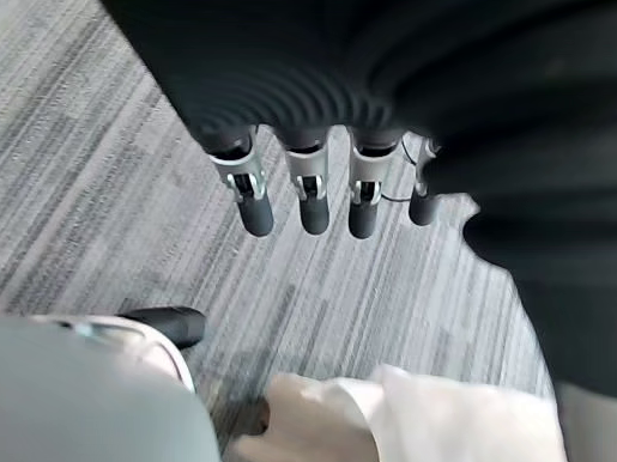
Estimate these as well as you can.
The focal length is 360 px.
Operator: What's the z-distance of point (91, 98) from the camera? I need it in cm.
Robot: About 55.4cm.
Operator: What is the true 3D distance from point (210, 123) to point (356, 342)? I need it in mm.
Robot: About 571mm.
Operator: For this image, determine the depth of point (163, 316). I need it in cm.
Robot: About 51.0cm.
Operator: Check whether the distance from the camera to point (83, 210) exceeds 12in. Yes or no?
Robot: Yes.
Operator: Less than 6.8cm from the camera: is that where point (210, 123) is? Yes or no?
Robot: No.
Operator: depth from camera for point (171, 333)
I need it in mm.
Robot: About 504mm.
